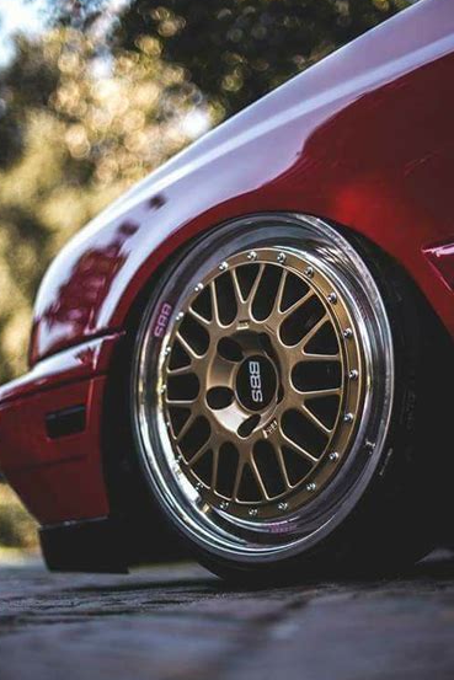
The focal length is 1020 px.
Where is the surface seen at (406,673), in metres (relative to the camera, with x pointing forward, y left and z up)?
(1.04, -0.18, -0.34)

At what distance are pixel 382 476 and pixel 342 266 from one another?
0.46 m

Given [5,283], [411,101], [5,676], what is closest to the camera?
[5,676]

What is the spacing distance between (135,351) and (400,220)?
2.56 feet

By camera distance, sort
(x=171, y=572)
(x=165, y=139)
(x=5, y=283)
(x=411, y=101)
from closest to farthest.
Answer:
(x=411, y=101) → (x=171, y=572) → (x=165, y=139) → (x=5, y=283)

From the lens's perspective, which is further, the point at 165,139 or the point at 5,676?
the point at 165,139

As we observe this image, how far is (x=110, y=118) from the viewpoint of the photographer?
13.5 m

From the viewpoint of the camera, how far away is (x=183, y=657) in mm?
1149

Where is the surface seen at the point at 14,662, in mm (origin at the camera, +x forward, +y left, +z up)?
(1157, 240, -364)

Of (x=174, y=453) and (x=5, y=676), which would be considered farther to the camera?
(x=174, y=453)

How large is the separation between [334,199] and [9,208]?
2235cm

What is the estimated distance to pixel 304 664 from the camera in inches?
43.2

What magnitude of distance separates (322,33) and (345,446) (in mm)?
3321

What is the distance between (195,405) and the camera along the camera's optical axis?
7.81ft

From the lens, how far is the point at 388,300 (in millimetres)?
2099

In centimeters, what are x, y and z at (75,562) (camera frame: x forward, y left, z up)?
(271, 40, -59)

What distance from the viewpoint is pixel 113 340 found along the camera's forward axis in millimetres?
2580

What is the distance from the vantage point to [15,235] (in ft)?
78.0

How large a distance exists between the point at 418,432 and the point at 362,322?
0.25 metres

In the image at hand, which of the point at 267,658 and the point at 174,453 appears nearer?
the point at 267,658

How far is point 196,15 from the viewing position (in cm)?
584

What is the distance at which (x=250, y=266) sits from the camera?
2.34 meters

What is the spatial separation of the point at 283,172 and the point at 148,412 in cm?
67
